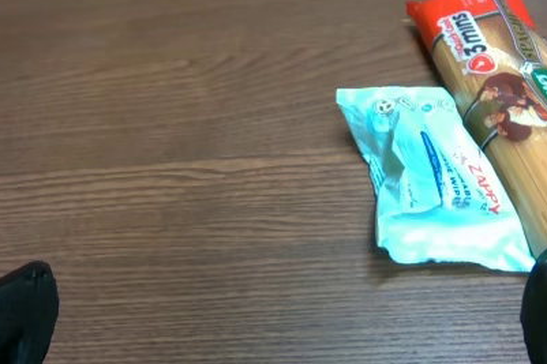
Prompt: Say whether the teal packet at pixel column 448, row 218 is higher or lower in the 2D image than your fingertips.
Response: higher

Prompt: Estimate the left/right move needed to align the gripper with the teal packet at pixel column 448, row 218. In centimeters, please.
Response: right by 9

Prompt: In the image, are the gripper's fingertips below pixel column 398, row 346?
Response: no

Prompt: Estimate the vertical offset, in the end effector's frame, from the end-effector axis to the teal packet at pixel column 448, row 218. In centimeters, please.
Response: down by 7

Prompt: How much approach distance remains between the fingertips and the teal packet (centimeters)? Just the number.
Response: 12

